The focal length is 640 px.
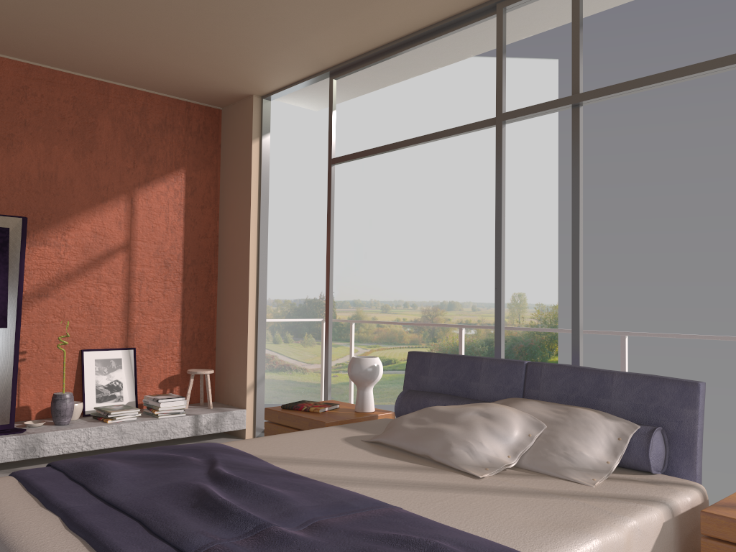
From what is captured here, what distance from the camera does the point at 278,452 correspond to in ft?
9.36

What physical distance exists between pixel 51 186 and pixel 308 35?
8.15 ft

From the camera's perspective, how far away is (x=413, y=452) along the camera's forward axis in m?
2.81

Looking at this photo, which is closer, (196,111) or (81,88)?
(81,88)

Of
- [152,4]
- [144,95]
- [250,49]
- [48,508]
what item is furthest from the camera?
[144,95]

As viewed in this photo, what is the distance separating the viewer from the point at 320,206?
22.9m

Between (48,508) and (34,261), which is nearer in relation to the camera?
(48,508)

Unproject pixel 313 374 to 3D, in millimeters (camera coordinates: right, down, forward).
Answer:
(-1949, 3477, 22589)

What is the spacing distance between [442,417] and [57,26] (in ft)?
12.6

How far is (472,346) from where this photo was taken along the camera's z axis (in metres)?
22.9

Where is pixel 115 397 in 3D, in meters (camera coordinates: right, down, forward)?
(-2.17, 1.04, 5.47)

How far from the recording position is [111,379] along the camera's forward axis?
5.47 m

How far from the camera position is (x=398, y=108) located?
76.0 feet

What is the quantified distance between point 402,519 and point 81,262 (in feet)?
14.3

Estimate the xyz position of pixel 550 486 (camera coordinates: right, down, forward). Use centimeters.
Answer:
(68, 78, 238)

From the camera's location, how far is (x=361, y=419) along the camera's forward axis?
381 centimetres

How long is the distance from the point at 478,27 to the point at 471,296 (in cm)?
1897

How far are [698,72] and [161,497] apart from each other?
118 inches

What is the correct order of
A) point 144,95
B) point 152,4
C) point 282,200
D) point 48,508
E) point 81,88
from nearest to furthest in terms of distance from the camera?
point 48,508 → point 152,4 → point 81,88 → point 144,95 → point 282,200

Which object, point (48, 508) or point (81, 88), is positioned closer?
point (48, 508)

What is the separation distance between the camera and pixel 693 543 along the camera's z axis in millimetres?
2312

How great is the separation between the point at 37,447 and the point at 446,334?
62.5 ft

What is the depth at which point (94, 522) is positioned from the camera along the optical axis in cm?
186
